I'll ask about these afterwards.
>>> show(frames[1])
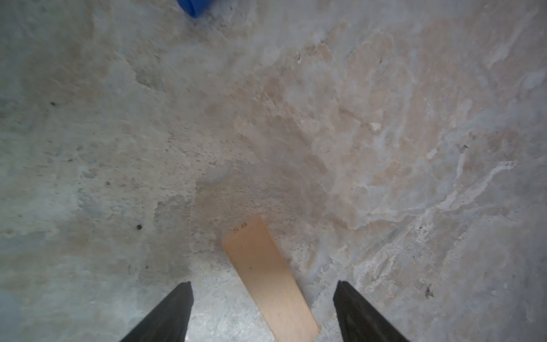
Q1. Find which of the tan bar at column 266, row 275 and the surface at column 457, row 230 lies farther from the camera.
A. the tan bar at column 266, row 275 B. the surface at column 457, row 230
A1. B. the surface at column 457, row 230

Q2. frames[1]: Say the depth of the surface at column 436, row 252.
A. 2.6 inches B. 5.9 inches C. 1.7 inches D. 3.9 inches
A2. B. 5.9 inches

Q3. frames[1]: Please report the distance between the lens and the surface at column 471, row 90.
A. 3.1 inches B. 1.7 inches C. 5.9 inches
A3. C. 5.9 inches

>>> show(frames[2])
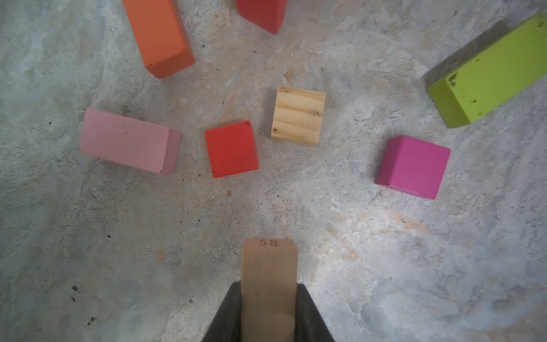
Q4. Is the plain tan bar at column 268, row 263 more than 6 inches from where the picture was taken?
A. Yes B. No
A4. B. No

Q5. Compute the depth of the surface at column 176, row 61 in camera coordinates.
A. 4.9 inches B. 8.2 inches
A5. A. 4.9 inches

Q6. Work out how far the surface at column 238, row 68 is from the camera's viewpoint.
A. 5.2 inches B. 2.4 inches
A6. A. 5.2 inches

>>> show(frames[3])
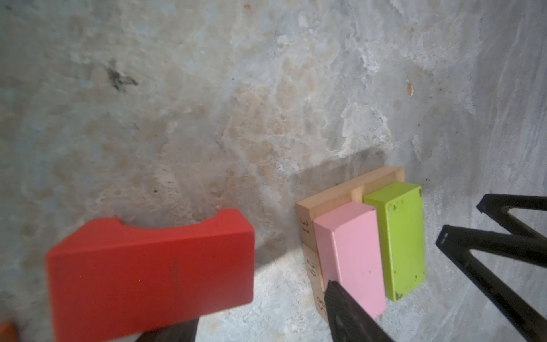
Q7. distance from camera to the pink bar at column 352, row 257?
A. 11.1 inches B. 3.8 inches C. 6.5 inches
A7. B. 3.8 inches

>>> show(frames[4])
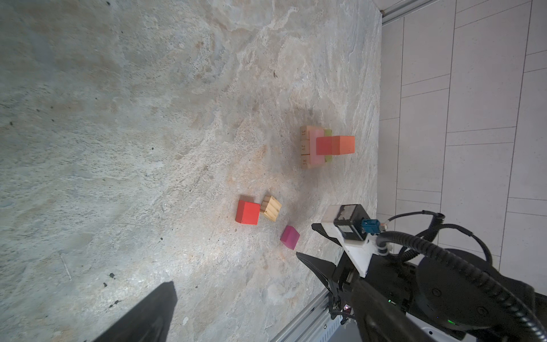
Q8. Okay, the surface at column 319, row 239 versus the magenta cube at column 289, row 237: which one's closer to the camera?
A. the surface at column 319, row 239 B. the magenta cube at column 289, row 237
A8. B. the magenta cube at column 289, row 237

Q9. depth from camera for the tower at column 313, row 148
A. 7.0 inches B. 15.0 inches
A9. B. 15.0 inches

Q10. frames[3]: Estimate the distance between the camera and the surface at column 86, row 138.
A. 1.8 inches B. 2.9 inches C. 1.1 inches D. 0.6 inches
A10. B. 2.9 inches

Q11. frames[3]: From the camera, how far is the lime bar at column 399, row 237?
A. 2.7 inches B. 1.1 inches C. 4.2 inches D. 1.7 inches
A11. C. 4.2 inches

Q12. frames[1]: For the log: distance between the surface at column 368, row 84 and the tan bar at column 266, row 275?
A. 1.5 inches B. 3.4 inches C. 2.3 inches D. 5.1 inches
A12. D. 5.1 inches

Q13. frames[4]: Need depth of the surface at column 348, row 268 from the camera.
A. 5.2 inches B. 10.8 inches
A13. B. 10.8 inches

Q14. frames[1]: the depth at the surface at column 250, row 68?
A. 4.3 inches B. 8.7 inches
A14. A. 4.3 inches

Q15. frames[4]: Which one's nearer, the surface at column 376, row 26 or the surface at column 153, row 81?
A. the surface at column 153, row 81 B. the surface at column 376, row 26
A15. A. the surface at column 153, row 81

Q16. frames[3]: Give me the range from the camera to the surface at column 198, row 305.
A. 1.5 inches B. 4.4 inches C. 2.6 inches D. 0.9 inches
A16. C. 2.6 inches

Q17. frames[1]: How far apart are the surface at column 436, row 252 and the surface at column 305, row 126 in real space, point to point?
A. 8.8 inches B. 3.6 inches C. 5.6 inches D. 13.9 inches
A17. C. 5.6 inches

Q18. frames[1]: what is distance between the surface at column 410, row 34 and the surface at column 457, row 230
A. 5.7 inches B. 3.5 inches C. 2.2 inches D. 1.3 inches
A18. A. 5.7 inches

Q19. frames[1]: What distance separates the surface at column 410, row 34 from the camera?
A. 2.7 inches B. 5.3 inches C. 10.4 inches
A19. B. 5.3 inches

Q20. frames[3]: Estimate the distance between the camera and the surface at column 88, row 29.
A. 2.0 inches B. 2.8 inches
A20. B. 2.8 inches

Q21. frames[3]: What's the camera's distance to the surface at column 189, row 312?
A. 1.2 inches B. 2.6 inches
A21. B. 2.6 inches

